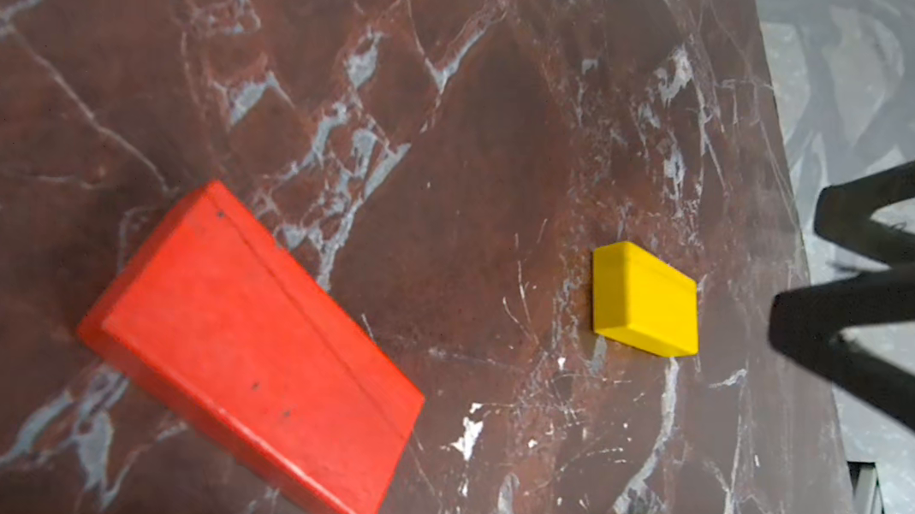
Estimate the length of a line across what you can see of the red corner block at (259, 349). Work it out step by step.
Real size: about 6.0 cm
Opposite edges: (139, 252), (397, 461)
Size in the image = sqrt((397 - 139)^2 + (461 - 252)^2) = 332 px
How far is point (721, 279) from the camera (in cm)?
30.1
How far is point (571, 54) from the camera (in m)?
0.211
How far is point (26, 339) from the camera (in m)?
0.086
